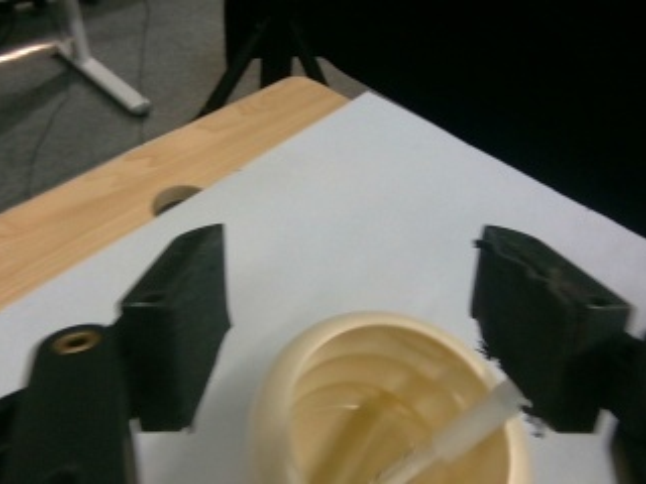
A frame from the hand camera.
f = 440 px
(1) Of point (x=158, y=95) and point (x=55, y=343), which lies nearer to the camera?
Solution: Comparing how far point (x=158, y=95) and point (x=55, y=343) are from the camera, the nearer is point (x=55, y=343).
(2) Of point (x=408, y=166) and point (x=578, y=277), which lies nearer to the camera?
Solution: Comparing how far point (x=408, y=166) and point (x=578, y=277) are from the camera, the nearer is point (x=578, y=277).
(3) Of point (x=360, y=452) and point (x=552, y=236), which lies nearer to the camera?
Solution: Comparing how far point (x=360, y=452) and point (x=552, y=236) are from the camera, the nearer is point (x=360, y=452).
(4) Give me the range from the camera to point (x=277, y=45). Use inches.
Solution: The camera is separated from point (x=277, y=45) by 55 inches.
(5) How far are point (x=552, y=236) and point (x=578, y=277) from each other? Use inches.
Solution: The direct distance between point (x=552, y=236) and point (x=578, y=277) works out to 13 inches.
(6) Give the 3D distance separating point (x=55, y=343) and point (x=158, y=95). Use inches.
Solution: Straight-line distance, point (x=55, y=343) to point (x=158, y=95): 63 inches.
